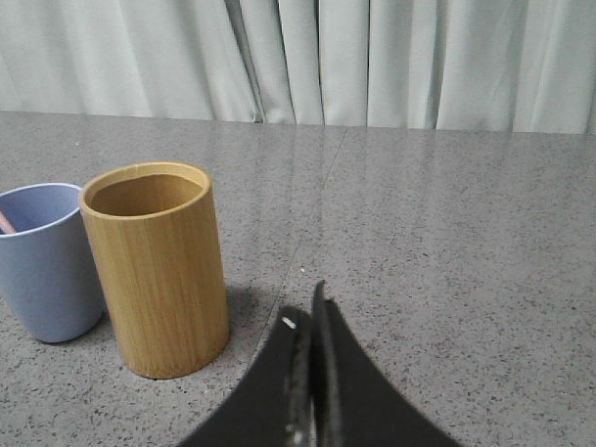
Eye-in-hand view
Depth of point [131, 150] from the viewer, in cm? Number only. 72.5
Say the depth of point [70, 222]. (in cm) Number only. 33.1
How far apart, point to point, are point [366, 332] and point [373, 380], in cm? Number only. 29.8
